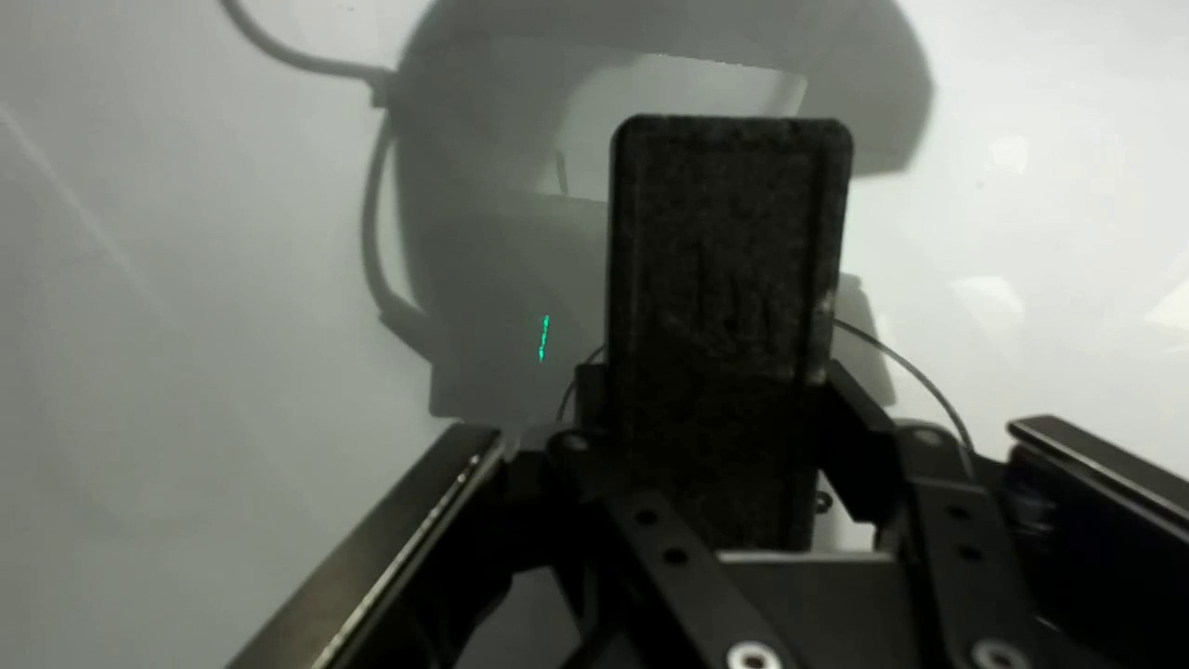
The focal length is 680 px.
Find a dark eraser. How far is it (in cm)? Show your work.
Location: (729, 251)
Opposite edges: (606, 329), (832, 335)
Size in pixels = √((832 − 606)² + (335 − 329)²) = 226 px
Physical size ≈ 5.2 cm
Depth = focal length × physical size ÷ size in pixels = 680 × 5.2 ÷ 226 = 15.6 cm
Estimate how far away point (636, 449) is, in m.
0.160
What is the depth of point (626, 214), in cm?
15.7
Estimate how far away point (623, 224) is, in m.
0.157
